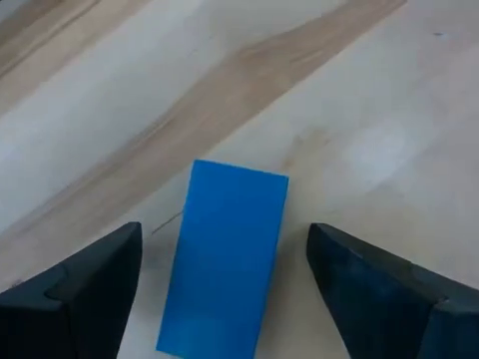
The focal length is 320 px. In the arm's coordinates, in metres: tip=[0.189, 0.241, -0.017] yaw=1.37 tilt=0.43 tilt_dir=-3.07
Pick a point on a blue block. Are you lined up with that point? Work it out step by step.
Blue block: pixel (225, 259)
Going straight down, the gripper lands at: (231, 238)
Gap right in the image ≈ -0.001 m
Gap up in the image ≈ -0.003 m
Image right, in the arm's axes = (cos(yaw), sin(yaw)) = (cos(1.37), sin(1.37)) = (0.199, 0.980)
Image up, in the arm's axes = (-sin(yaw), cos(yaw)) = (-0.980, 0.199)
Move = gap right × image right + gap up × image up = -0.001 × (0.199, 0.980) + (-0.003) × (-0.980, 0.199) = (0.003, -0.002) m
New position = tip + move = (0.189, 0.241) + (0.003, -0.002) = (0.192, 0.239) m
Length of the move = √(0.003² + (-0.002)²) = 0.004 m
Lined up (within 0.02 m)? 0.004 < 0.02, so yes
